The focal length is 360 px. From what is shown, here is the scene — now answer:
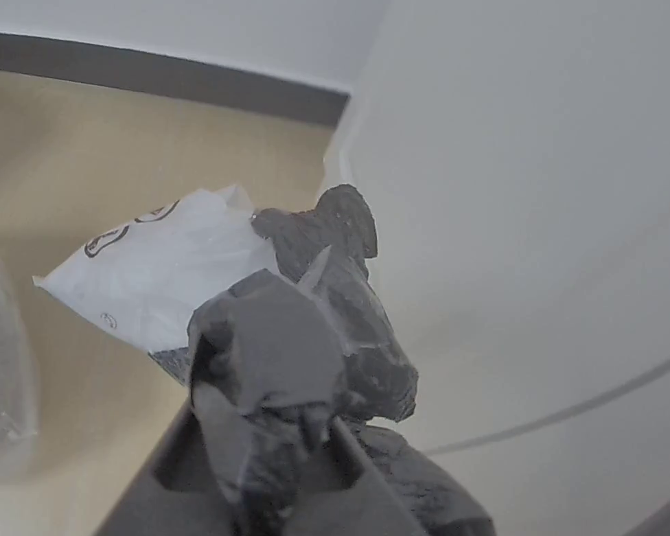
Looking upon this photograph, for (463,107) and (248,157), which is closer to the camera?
(463,107)

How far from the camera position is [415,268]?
0.929 ft

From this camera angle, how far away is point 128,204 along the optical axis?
0.447 m

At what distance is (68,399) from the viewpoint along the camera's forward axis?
12.25 inches

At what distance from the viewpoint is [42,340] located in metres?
0.321

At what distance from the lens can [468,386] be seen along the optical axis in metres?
0.217

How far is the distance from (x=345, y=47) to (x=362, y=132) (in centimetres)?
29.3

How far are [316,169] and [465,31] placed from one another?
0.428m

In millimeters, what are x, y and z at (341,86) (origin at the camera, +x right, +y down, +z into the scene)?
(24, -348, 637)

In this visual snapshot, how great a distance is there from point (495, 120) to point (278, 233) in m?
0.162

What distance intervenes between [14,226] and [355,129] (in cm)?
47.5

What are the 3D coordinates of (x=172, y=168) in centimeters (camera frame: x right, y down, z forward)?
(-25.7, -15.2, 51.1)

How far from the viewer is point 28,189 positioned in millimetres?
383

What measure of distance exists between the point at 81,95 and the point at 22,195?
0.872 feet

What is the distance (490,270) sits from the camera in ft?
0.688

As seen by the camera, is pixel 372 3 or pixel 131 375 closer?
pixel 131 375

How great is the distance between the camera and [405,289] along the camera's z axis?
294mm

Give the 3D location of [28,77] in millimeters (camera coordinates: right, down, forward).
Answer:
(-603, -349, 462)

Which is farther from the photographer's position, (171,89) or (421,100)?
(171,89)

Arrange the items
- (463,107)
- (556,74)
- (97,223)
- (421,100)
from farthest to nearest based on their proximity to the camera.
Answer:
(97,223), (421,100), (463,107), (556,74)

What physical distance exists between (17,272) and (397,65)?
1.655ft

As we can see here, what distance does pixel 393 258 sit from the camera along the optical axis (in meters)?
0.314

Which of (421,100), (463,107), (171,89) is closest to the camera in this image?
(463,107)
